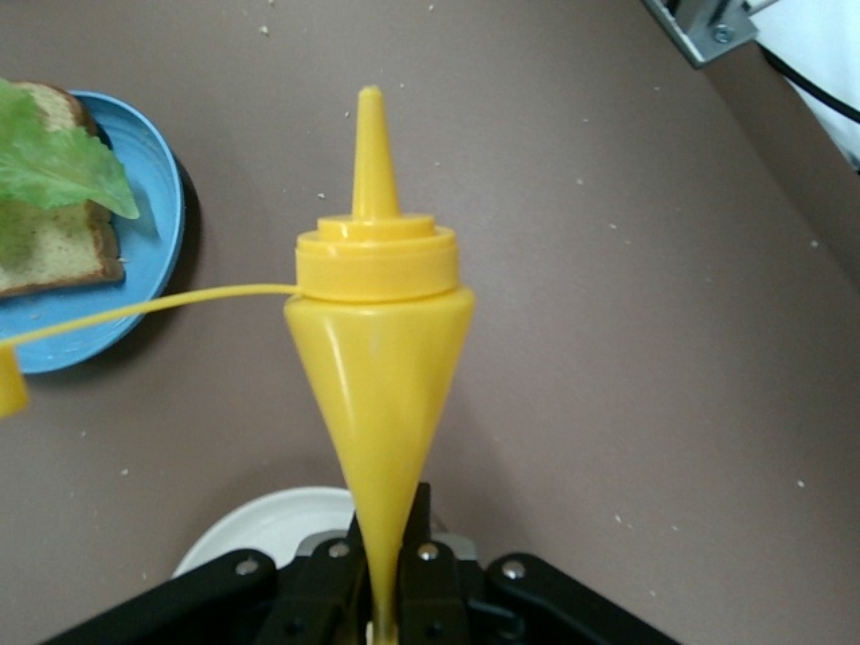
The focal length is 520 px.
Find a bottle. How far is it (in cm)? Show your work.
Pixel: (380, 309)
Edge pixels: (297, 347), (449, 382)
Size in pixels = √((449 - 297)² + (382 - 347)²) = 156 px
Real size ≈ 3.6 cm
Depth = focal length × real size / size in pixels = 520 × 3.6 / 156 = 12.0 cm
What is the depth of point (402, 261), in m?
0.11
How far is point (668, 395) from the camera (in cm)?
29.6
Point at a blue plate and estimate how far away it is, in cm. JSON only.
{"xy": [151, 241], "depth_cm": 36.3}
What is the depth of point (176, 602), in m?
0.10
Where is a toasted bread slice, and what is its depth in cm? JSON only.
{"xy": [55, 247], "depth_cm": 35.4}
